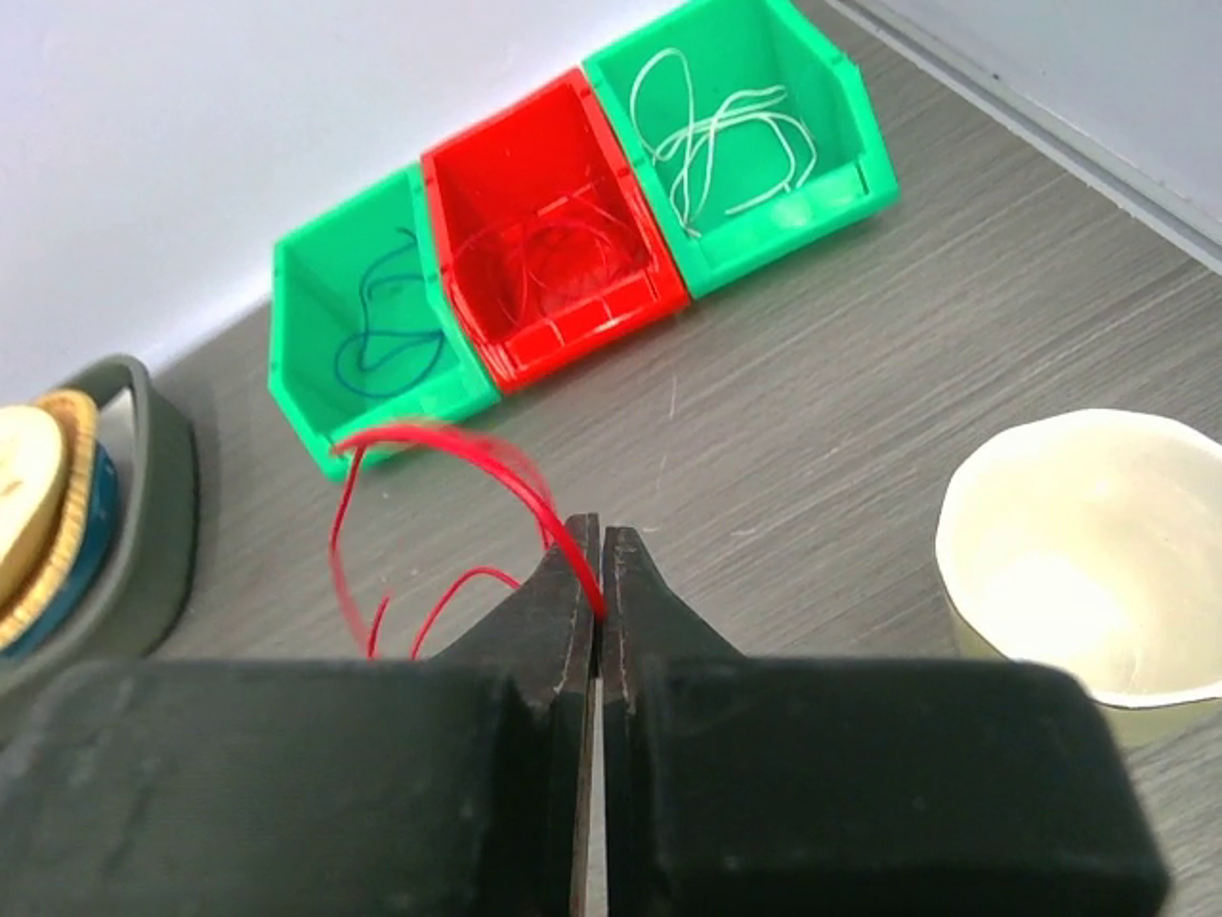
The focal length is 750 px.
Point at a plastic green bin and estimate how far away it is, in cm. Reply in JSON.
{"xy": [736, 42], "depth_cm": 47.3}
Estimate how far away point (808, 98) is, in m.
0.430
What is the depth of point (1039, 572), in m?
0.247
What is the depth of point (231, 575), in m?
0.483
